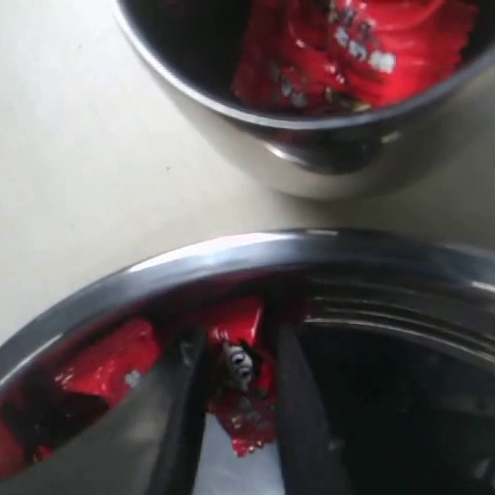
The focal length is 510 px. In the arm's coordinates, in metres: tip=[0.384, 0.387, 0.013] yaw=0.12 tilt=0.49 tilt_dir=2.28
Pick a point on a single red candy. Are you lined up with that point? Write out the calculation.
Single red candy: at (240, 372)
Where the gripper would land: (244, 362)
Error right in the picture ≈ 0.002 m
Error up in the picture ≈ 0.000 m
Picture right, in the arm's axes = (cos(yaw), sin(yaw)) = (cos(0.12), sin(0.12)) = (0.993, 0.120)
Picture up, in the arm's axes = (-sin(yaw), cos(yaw)) = (-0.120, 0.993)
Move = error right × picture right + error up × picture up = 0.002 × (0.993, 0.120) + 0.000 × (-0.120, 0.993) = (0.002, 0.000) m
Target = tip + move = (0.384, 0.387) + (0.002, 0.000) = (0.386, 0.387) m
Distance to move = √(0.002² + 0.000²) = 0.002 m
Lined up (within 0.02 m)? 0.002 < 0.02, so yes
